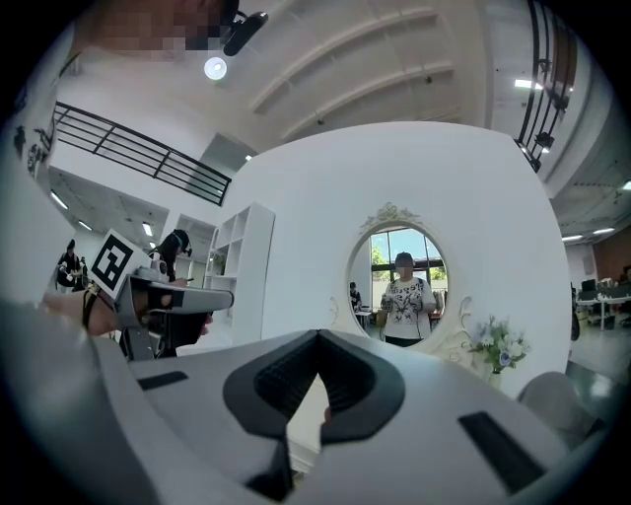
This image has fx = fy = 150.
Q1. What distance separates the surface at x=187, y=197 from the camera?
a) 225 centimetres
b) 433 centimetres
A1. a

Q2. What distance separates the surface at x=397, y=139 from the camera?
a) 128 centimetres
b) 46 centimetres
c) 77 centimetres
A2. c

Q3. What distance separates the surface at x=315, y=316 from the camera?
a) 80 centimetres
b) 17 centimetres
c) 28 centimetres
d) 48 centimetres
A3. a

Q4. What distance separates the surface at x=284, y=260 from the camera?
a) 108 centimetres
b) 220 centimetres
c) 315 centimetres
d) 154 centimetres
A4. a

